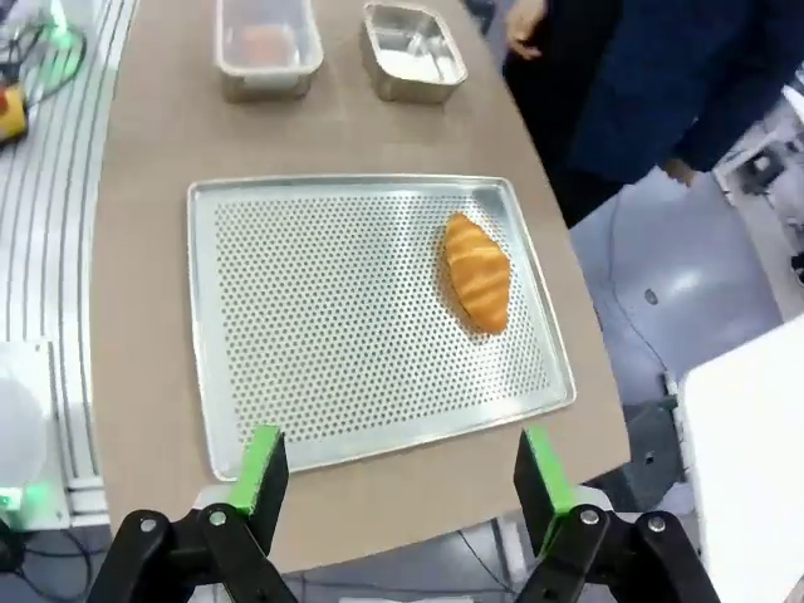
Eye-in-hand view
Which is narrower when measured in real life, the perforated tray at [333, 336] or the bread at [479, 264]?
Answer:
the bread
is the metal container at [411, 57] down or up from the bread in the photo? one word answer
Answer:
up
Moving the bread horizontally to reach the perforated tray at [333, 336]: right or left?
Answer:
left
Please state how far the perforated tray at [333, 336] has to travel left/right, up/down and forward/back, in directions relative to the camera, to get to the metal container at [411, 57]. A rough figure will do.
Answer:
right: 8cm, then up: 42cm, then forward: 19cm
